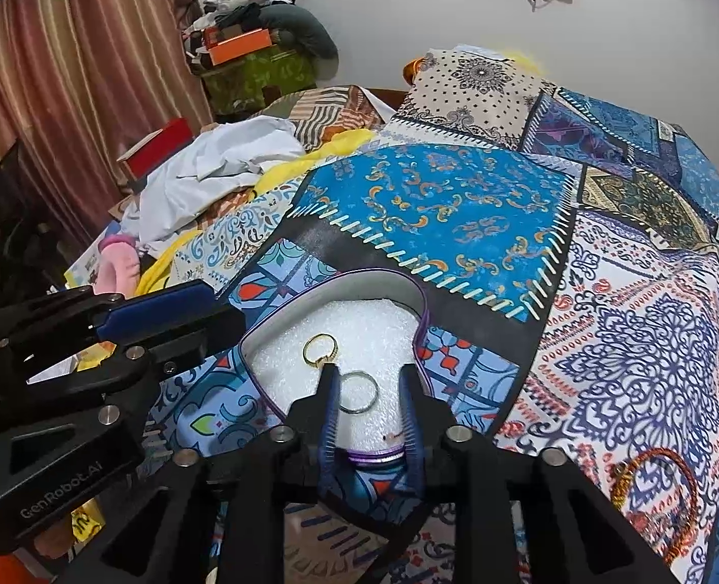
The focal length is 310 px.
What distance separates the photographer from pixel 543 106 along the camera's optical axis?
414mm

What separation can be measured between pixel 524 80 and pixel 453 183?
1.317 feet

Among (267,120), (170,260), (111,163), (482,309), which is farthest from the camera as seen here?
(111,163)

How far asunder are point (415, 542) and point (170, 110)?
1.87 meters

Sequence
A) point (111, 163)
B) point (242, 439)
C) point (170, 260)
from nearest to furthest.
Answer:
point (242, 439), point (170, 260), point (111, 163)

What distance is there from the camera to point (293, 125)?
84.6cm

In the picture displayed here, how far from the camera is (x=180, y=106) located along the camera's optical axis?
1256mm

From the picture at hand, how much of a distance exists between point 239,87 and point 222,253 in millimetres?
1373

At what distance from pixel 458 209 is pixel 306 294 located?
0.478ft

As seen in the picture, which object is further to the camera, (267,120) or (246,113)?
(246,113)

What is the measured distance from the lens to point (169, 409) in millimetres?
169

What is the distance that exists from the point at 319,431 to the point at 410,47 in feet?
5.21

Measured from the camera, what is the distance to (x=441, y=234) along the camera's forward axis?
0.757 feet

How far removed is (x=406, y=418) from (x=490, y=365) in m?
0.10

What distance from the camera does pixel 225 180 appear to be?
586 mm

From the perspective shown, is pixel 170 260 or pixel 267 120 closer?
pixel 170 260

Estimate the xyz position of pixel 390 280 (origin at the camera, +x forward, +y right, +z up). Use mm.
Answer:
(174, 17, 6)

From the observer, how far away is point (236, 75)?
1.13 metres

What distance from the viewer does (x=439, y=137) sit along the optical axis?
17.68 inches

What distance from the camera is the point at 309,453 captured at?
0.07 meters

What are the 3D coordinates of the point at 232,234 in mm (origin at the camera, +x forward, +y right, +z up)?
(283, -122, 55)

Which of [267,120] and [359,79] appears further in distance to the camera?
[359,79]

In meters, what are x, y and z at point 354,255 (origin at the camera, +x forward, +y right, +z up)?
(0.220, -0.004, 0.025)
